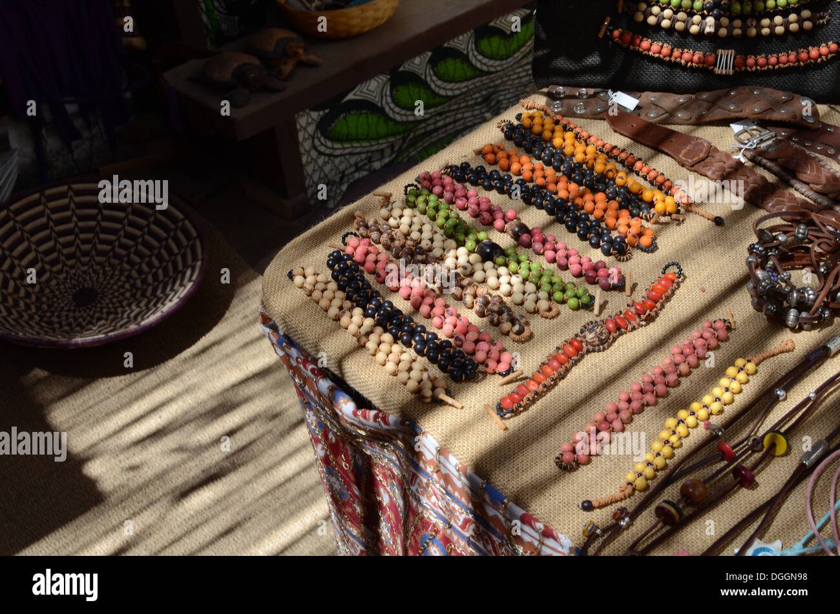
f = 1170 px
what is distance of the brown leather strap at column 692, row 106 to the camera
About 116.1cm from the camera.

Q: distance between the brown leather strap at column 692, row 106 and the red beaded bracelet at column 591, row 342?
Best guess: 31.2cm.

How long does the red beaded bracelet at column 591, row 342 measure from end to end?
I'd put the red beaded bracelet at column 591, row 342 at 19.5cm.

